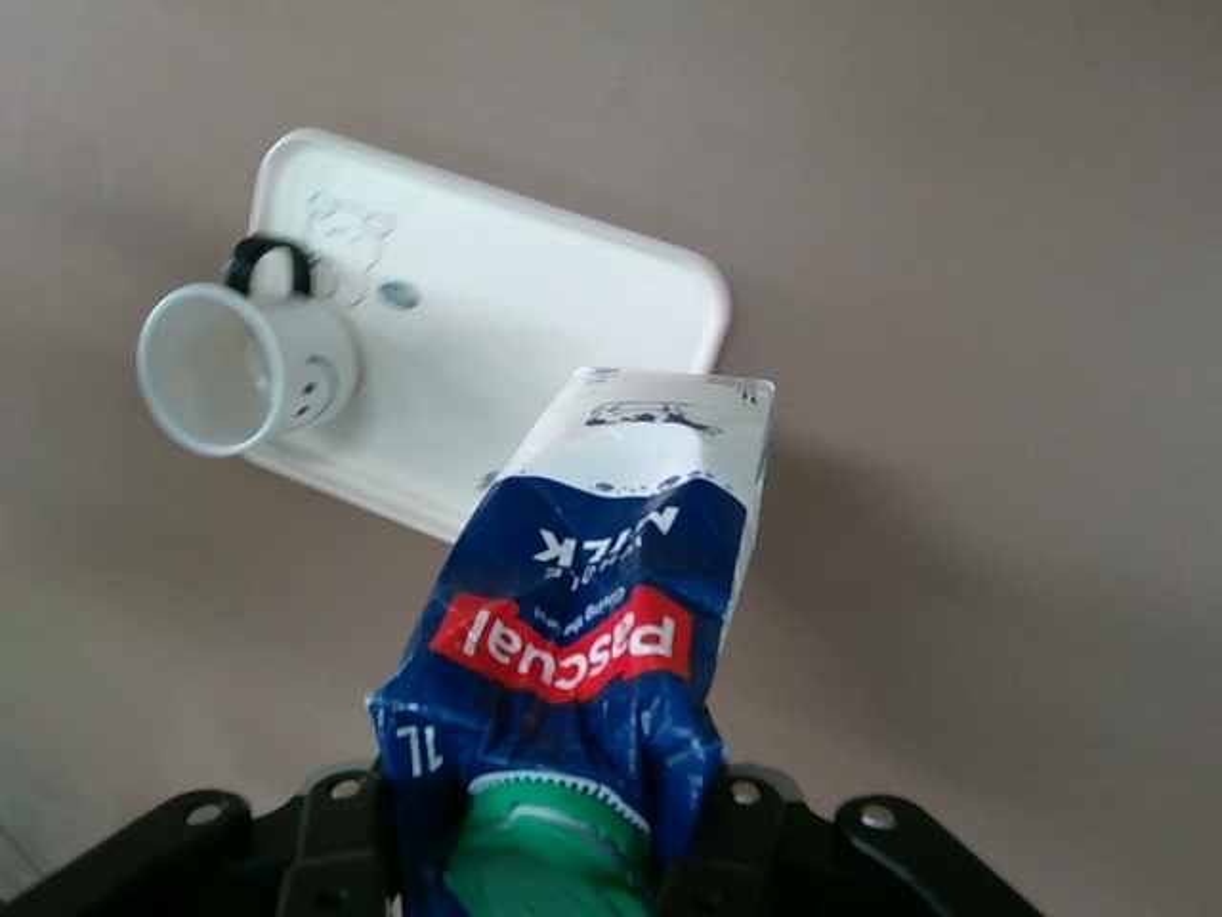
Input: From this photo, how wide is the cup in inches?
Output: 4.7 in
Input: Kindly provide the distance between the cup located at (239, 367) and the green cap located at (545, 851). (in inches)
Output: 17.8 in
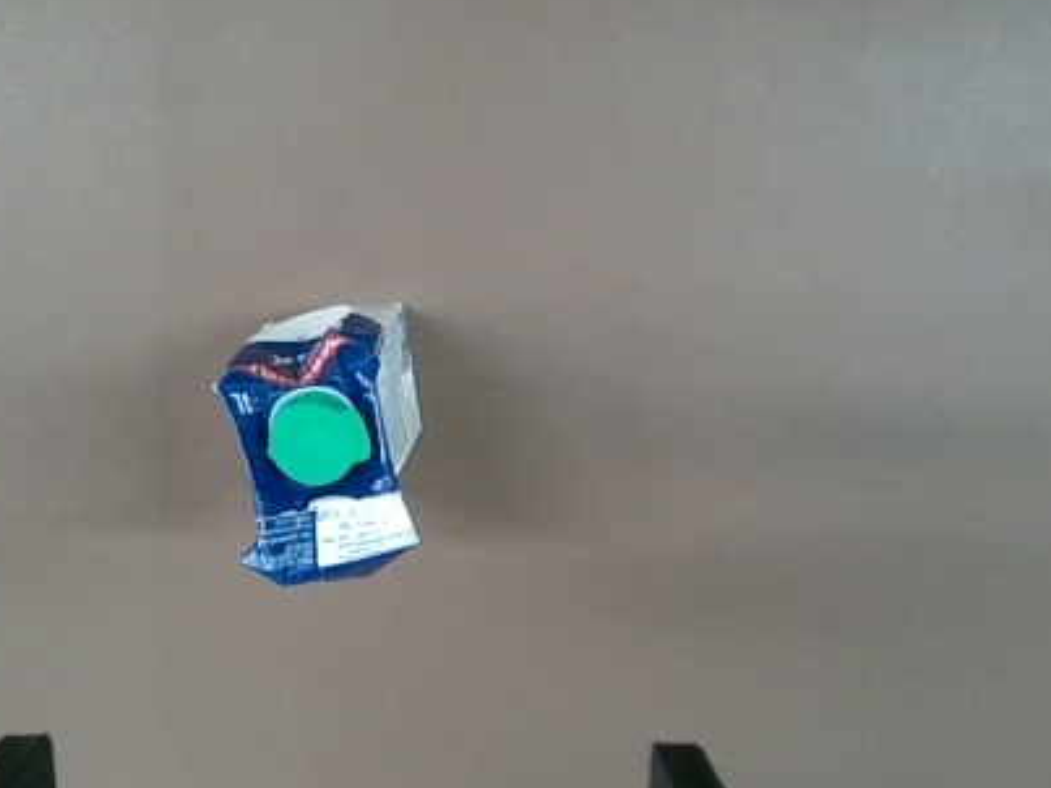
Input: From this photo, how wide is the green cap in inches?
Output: 1.3 in
